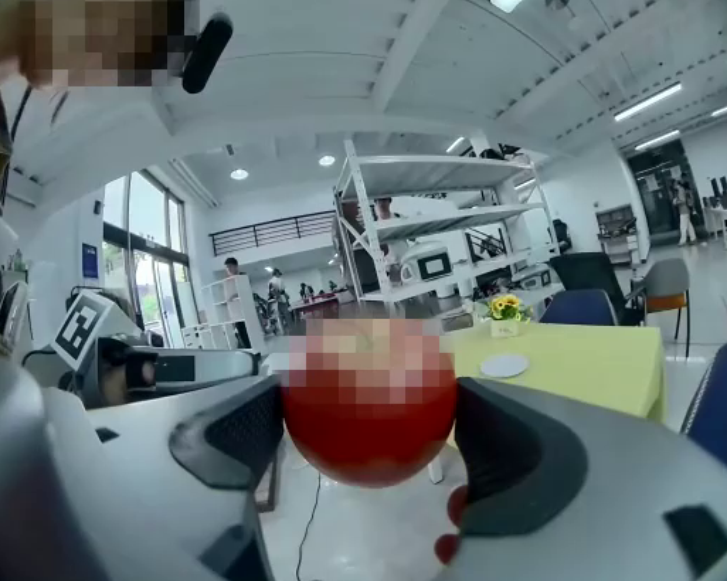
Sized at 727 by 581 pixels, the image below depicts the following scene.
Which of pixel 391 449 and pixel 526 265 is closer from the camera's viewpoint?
pixel 391 449

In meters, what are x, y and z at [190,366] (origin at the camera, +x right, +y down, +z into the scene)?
(-0.127, 0.058, 0.131)

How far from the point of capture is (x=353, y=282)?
175.6 cm

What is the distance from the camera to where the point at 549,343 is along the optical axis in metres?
0.63

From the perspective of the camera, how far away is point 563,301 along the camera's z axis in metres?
0.91

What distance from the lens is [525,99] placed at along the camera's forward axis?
170.3cm

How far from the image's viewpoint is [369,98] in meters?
1.69

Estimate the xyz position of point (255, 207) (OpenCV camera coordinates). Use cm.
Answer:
(-367.7, -277.9, 652.8)

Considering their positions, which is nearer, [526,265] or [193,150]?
[193,150]

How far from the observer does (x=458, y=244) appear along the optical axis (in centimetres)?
477.4

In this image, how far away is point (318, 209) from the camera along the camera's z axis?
22.718ft

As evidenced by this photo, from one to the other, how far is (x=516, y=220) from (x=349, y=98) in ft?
7.46

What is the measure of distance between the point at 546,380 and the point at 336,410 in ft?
2.22

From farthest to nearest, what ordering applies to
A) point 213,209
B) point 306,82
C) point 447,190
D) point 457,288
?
point 213,209 → point 457,288 → point 447,190 → point 306,82

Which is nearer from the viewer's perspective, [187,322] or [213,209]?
[187,322]

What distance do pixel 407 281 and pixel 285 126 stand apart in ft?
5.65

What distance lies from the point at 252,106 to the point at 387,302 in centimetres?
204.6

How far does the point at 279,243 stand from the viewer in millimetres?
6650

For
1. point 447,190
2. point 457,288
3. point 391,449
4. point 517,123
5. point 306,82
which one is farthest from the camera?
point 457,288

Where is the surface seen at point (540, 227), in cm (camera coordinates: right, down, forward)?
(467.9, -159.9, 453.9)

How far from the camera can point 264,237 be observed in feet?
21.71

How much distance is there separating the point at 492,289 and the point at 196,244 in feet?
24.27

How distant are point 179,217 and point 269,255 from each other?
3.07 meters
